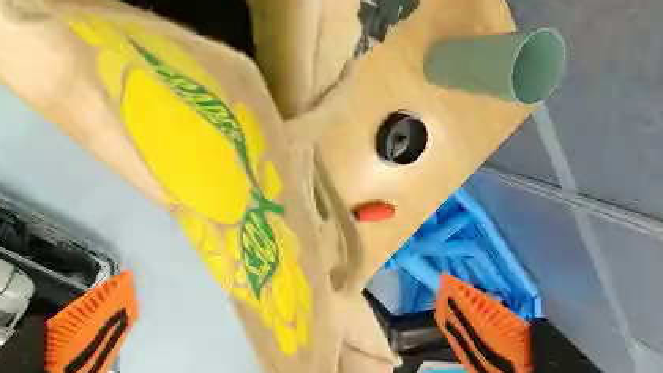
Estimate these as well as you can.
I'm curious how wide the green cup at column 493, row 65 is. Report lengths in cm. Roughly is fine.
8cm
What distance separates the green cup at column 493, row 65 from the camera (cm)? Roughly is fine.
44cm
